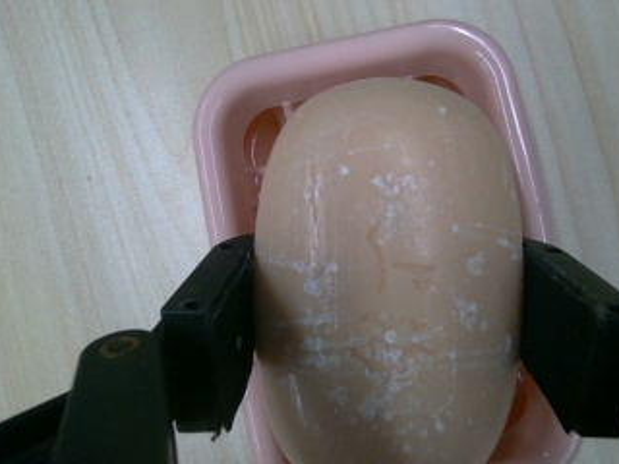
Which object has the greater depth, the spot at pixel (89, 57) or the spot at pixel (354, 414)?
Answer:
the spot at pixel (89, 57)
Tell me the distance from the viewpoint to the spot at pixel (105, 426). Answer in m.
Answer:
approximately 0.052 m
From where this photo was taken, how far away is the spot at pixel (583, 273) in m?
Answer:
approximately 0.073 m
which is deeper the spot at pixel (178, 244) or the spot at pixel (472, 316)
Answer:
the spot at pixel (178, 244)
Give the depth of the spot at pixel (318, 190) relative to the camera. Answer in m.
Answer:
approximately 0.075 m
